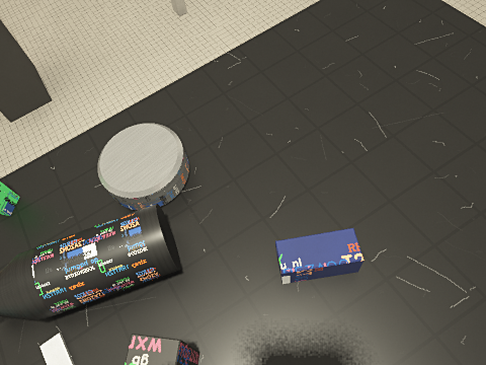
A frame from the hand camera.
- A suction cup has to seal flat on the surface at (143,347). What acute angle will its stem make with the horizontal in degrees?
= 90
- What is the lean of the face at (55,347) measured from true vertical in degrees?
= 90
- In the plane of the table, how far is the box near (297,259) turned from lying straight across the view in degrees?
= 9
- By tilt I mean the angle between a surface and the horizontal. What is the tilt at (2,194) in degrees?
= 90
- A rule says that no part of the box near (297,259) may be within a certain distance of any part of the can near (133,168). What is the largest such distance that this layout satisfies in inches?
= 4.3
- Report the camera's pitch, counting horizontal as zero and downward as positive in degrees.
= 60
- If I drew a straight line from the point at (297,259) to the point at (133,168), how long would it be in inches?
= 6.7
